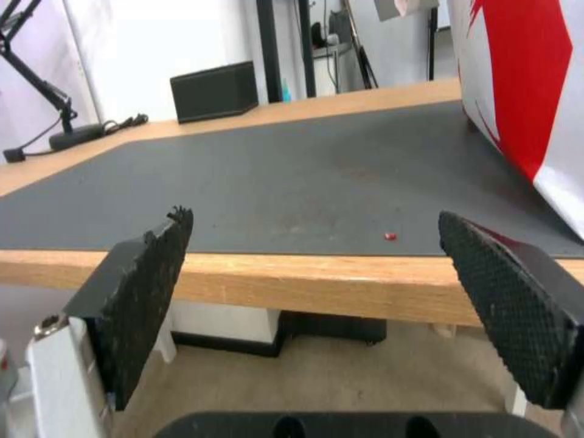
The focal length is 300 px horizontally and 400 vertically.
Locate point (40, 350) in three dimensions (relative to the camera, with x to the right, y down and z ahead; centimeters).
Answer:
(-5.6, 2.2, 6.5)

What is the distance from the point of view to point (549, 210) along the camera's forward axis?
240mm

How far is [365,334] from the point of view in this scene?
3.913 ft

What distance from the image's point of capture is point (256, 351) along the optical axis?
1.23 meters

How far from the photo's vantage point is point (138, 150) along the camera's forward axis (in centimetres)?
64.7

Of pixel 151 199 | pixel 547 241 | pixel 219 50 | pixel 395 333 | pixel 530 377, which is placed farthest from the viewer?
pixel 395 333

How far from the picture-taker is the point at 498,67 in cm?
23.2

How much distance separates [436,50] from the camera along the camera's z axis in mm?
2730

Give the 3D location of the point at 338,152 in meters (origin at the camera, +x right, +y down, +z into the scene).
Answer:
(0.062, -0.066, 0.417)

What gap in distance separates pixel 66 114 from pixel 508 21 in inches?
43.26

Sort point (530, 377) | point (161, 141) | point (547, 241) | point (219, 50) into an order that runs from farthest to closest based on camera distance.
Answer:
point (219, 50) → point (161, 141) → point (547, 241) → point (530, 377)

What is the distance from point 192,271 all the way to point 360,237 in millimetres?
152

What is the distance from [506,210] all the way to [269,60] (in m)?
0.91

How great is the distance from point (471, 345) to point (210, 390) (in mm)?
992

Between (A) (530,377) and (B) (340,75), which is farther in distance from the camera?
(B) (340,75)

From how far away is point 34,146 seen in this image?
108.5 cm

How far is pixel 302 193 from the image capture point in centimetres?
33.5

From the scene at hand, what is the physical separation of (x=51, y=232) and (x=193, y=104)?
525 millimetres

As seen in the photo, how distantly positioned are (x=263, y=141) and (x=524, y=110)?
0.39 metres

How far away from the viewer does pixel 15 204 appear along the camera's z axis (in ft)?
1.59

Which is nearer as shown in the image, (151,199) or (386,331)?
(151,199)

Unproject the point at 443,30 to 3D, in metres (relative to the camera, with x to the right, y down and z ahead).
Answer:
(1.332, -1.235, 2.636)
